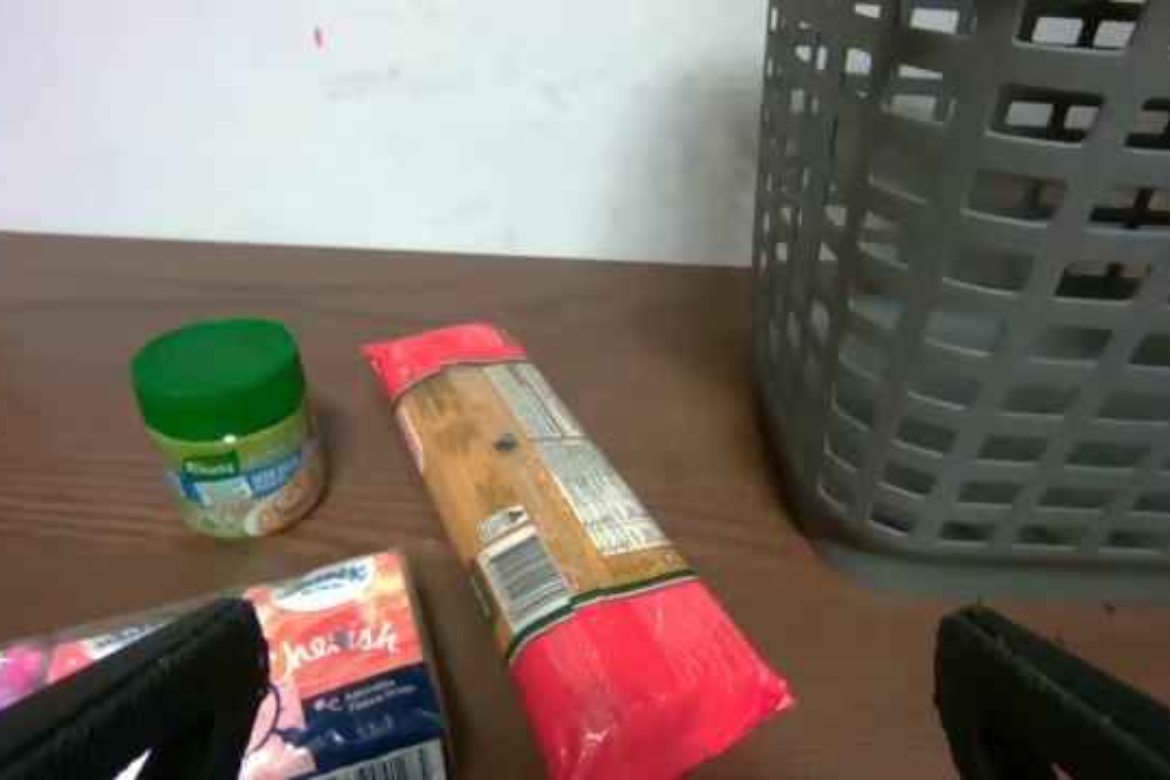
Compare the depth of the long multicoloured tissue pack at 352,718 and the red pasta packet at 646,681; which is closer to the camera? the long multicoloured tissue pack
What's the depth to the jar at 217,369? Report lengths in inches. 11.4 inches
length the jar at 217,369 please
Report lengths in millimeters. 100 millimeters
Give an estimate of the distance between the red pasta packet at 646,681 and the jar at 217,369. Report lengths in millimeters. 212 millimeters
